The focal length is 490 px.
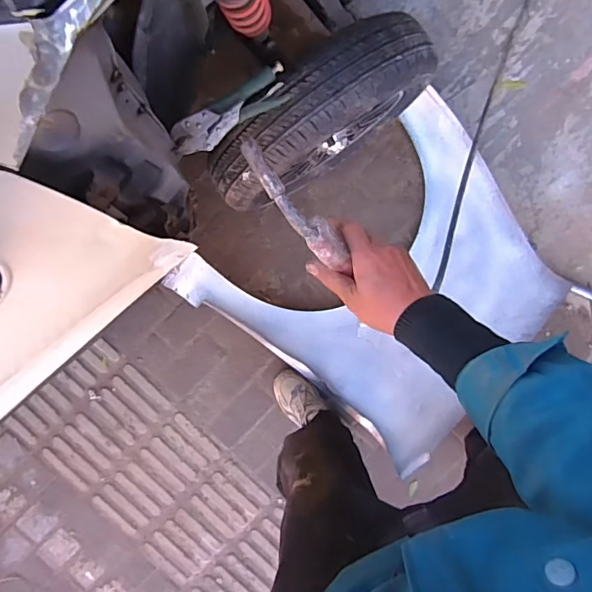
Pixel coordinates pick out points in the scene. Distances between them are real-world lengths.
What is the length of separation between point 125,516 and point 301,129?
4.024 ft

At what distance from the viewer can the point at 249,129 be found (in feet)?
2.85

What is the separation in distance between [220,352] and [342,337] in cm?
35.1

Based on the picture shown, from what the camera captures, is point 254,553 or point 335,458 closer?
point 335,458

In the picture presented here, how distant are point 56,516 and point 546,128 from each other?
1.75 m

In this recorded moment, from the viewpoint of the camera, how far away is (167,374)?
4.643 feet

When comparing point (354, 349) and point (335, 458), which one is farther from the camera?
point (354, 349)

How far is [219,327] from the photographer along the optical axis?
54.75 inches

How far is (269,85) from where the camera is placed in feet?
2.49

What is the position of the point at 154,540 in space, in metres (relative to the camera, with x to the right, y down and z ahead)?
(-0.415, 0.719, 1.462)

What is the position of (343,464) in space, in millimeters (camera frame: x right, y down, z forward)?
(84, 298, 879)

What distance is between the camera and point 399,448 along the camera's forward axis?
1313 millimetres

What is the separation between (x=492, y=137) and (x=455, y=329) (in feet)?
3.21

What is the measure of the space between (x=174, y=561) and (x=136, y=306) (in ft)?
2.52

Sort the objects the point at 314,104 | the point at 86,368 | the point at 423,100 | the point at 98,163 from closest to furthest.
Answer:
the point at 98,163 → the point at 314,104 → the point at 423,100 → the point at 86,368

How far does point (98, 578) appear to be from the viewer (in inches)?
58.12

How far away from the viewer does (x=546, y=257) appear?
135.7cm

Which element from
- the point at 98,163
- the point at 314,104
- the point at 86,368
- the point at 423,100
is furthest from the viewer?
the point at 86,368

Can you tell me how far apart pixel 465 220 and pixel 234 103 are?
2.588 feet

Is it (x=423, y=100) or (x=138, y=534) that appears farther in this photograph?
(x=138, y=534)

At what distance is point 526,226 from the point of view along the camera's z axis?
1.34 meters

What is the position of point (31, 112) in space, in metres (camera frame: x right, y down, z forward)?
(-0.209, -0.146, 0.386)

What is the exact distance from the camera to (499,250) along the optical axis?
1.29m
